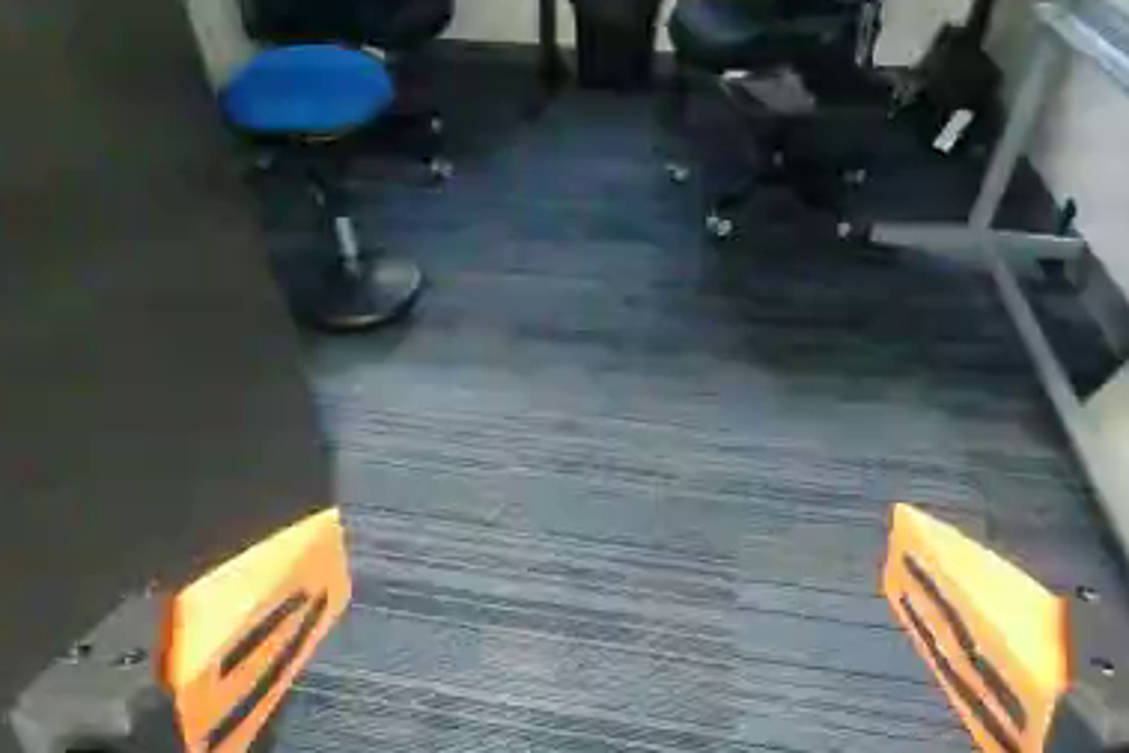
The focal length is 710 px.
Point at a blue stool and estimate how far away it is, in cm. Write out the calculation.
Position in the image: (302, 99)
Endpoints: (299, 48), (343, 330)
Size in the image = √((343 - 299)² + (330 - 48)²) = 285 px
True size ≈ 59.2 cm
Depth = focal length · true size / size in the image = 710 · 59.2 / 285 = 147.5 cm
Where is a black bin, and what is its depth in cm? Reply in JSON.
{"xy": [615, 1], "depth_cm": 273.6}
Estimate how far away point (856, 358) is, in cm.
163.4
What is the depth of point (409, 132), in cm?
258.2
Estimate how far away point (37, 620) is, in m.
0.55
